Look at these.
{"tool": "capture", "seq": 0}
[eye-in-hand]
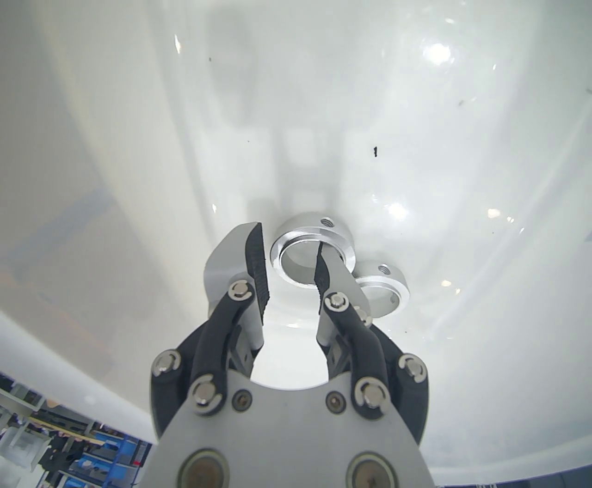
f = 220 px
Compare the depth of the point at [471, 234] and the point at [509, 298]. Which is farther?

point at [509, 298]

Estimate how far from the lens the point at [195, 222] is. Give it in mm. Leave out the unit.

140

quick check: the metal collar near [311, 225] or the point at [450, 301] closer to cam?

metal collar near [311, 225]

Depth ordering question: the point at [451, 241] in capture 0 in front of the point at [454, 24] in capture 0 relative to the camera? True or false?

false

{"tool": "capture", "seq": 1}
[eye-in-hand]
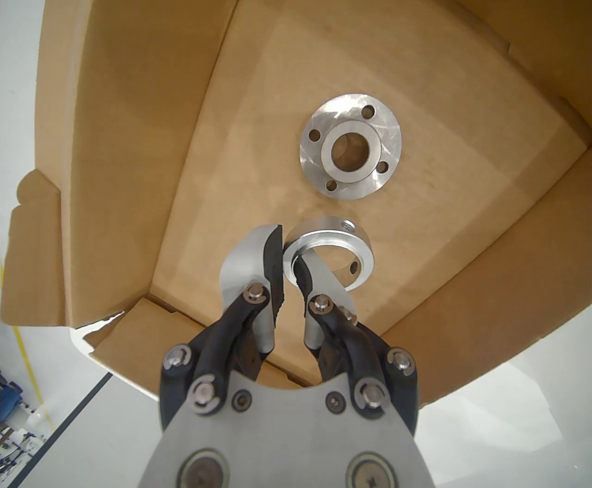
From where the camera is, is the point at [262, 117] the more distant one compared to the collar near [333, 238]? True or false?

true

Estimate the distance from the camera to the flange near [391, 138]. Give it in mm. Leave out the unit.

116

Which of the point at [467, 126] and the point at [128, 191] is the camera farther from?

point at [128, 191]

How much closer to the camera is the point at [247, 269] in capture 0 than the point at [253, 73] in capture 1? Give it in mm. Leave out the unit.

27

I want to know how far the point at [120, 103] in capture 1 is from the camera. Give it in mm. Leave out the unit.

100

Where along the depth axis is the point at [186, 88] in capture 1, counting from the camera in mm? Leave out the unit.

120

